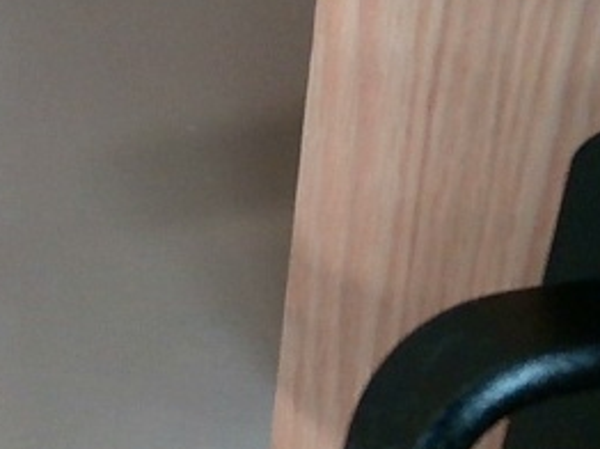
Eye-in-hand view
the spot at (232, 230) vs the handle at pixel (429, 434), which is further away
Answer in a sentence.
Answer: My answer is the spot at (232, 230).
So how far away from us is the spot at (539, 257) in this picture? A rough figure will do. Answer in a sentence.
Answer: It's roughly 14 centimeters from the lens.
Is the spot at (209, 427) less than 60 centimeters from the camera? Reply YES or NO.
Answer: YES.
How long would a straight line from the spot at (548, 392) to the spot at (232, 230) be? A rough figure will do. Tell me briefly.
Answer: 29 centimeters
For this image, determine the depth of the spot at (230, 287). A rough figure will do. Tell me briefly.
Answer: Somewhere near 40 centimeters.
